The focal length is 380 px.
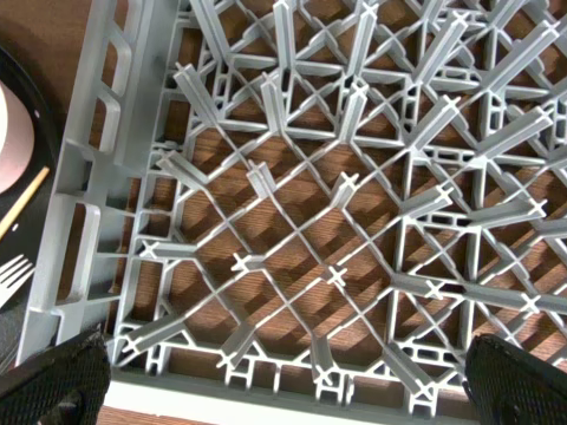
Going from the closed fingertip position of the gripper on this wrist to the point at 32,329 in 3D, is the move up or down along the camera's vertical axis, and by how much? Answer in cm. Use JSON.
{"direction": "down", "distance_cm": 3.1}

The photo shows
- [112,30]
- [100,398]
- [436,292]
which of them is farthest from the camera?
[112,30]

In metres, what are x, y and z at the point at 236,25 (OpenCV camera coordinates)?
(-0.040, -0.161, 0.329)

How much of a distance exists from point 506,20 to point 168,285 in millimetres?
335

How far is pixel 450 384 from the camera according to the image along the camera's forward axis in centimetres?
27.8

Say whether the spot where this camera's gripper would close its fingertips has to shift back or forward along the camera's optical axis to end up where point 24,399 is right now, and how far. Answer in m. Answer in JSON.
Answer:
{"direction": "back", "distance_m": 0.029}

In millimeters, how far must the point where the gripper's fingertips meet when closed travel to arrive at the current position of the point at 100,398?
47

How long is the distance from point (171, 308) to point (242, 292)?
0.184 ft

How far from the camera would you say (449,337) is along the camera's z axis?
28.5 centimetres

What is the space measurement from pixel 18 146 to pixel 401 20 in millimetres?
327

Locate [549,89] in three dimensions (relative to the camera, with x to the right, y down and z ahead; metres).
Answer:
(0.208, -0.096, 0.293)

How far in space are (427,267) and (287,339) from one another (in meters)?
0.120

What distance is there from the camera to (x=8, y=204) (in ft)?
1.057

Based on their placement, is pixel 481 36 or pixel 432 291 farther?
pixel 481 36

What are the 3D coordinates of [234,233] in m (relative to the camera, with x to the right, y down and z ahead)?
(-0.038, 0.016, 0.301)

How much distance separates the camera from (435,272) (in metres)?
0.291

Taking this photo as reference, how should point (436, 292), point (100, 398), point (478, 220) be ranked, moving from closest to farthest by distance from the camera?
point (100, 398)
point (436, 292)
point (478, 220)

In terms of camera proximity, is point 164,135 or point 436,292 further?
point 164,135

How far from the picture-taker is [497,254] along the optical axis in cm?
29.0

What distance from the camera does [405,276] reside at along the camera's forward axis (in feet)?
0.918

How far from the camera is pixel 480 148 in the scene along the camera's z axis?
289 mm

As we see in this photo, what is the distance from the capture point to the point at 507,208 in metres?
0.242

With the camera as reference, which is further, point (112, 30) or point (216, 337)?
point (216, 337)

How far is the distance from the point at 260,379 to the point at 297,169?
0.162 meters

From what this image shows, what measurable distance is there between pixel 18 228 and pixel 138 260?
110 mm

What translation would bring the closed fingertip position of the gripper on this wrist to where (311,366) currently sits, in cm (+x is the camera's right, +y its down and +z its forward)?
(1.9, 7.8, 18.4)

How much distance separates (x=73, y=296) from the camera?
0.244 meters
